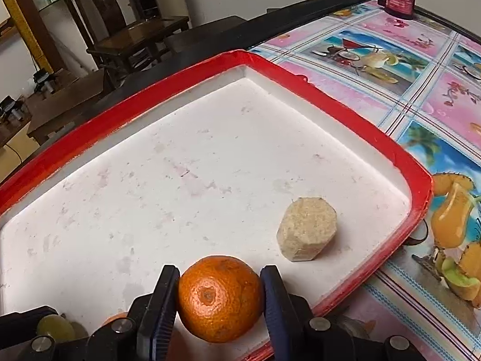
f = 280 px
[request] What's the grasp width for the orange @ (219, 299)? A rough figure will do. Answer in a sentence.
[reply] A grasp on the orange @ (219, 299) requires a jaw opening of about 3 cm.
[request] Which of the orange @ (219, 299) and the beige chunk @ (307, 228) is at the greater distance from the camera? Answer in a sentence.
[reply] Out of the orange @ (219, 299) and the beige chunk @ (307, 228), the one further from the camera is the beige chunk.
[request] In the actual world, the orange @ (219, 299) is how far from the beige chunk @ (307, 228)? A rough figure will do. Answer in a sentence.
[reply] The orange @ (219, 299) and the beige chunk @ (307, 228) are 5 cm apart.
